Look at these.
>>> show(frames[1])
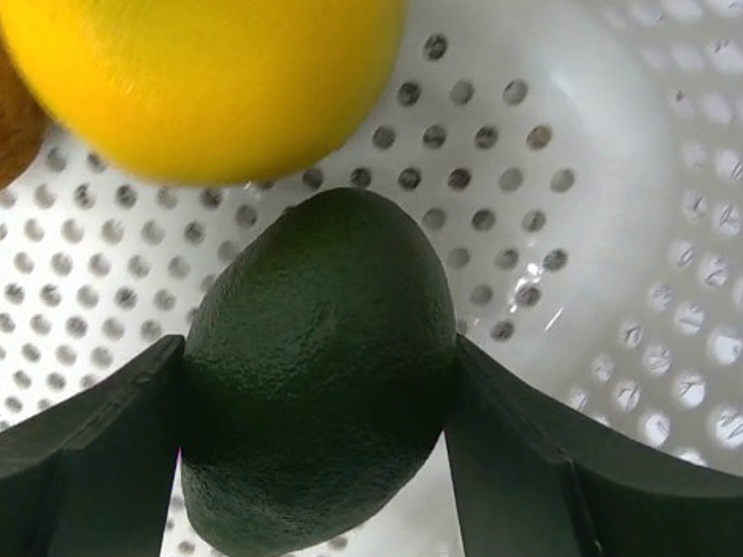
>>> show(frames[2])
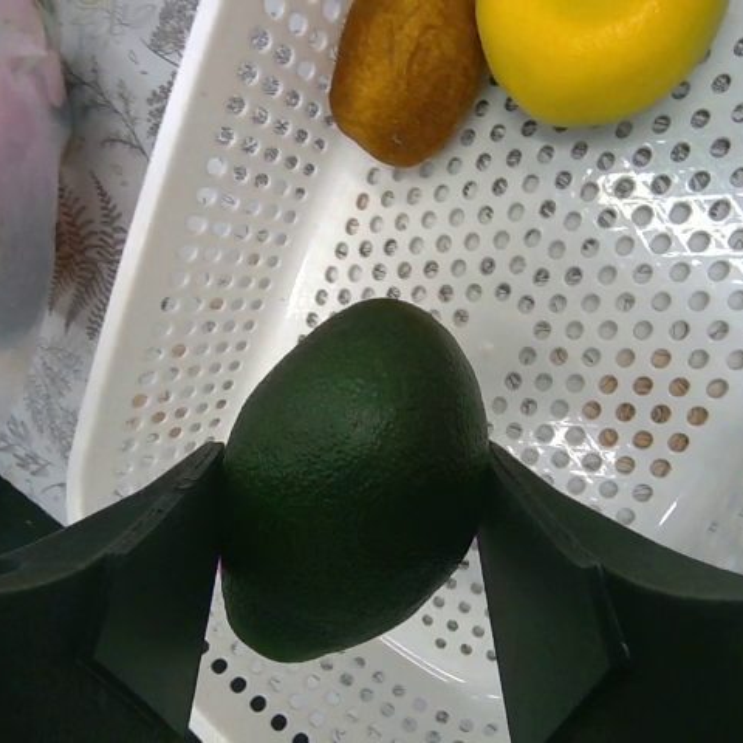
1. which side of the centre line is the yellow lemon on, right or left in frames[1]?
left
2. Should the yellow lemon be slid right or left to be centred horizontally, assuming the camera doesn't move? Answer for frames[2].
left
